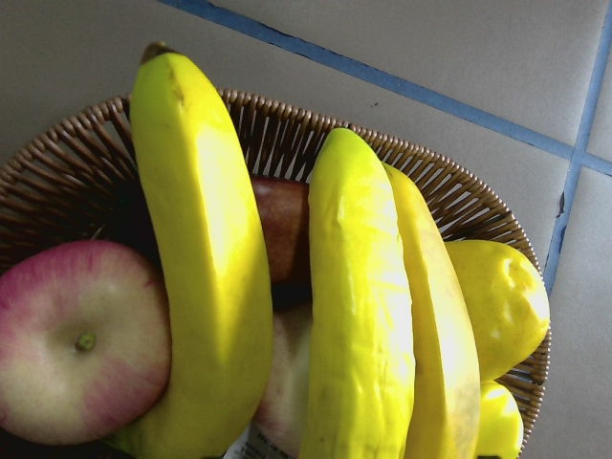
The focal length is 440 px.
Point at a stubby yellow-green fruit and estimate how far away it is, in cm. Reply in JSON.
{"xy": [504, 291], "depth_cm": 20.7}
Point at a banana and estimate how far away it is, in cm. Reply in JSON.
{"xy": [438, 397], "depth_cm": 17.2}
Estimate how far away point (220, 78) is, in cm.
25.4
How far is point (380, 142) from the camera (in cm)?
22.8
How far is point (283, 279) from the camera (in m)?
0.199
